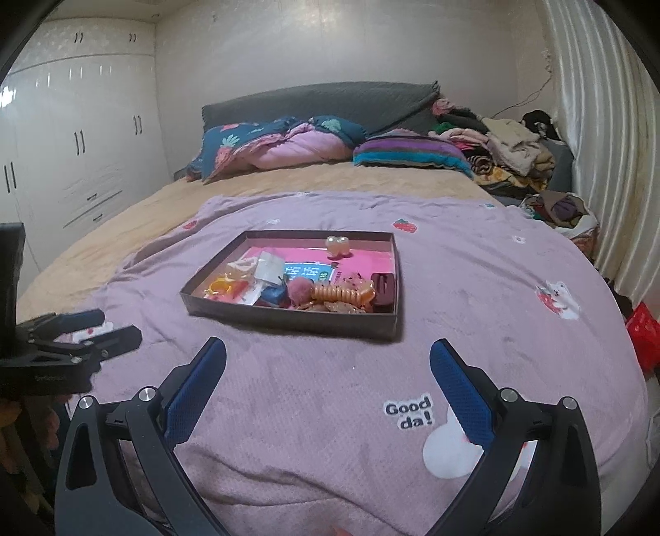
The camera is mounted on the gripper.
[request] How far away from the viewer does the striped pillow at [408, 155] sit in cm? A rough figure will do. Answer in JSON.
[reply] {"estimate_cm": 113}
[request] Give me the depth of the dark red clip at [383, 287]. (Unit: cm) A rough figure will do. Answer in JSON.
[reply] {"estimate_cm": 33}
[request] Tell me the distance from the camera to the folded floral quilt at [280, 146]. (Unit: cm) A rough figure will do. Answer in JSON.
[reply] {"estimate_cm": 128}
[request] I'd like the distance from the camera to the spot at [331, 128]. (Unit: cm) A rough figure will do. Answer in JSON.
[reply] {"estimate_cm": 126}
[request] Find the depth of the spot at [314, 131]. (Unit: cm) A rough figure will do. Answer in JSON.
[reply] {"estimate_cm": 130}
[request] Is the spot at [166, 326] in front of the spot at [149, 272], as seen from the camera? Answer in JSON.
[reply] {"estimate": true}
